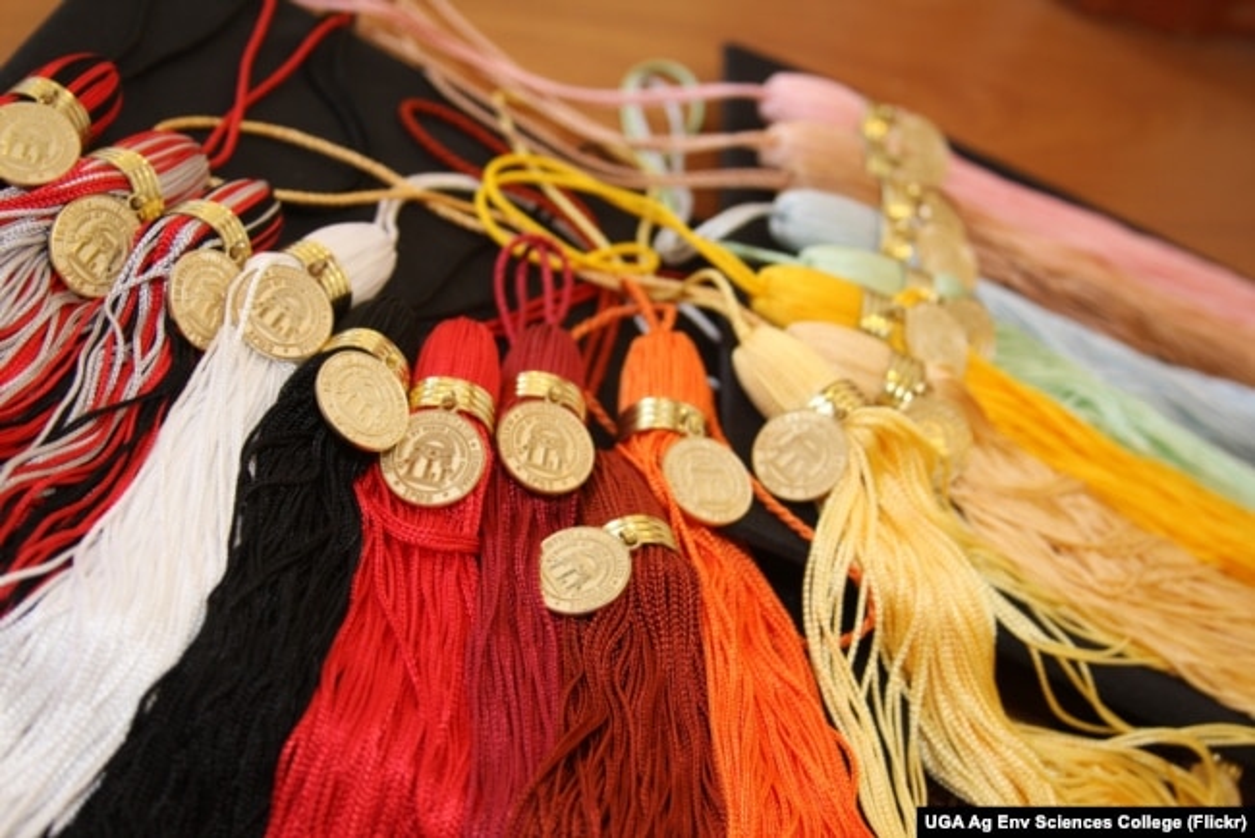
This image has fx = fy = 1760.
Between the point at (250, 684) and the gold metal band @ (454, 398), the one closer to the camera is the point at (250, 684).
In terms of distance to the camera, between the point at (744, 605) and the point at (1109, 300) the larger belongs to the point at (1109, 300).
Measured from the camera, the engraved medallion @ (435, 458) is 0.33 m away.
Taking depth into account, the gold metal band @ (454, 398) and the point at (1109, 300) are 0.19 m apart.
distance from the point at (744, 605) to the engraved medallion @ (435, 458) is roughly 0.07 m
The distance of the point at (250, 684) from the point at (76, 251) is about 0.09 m.
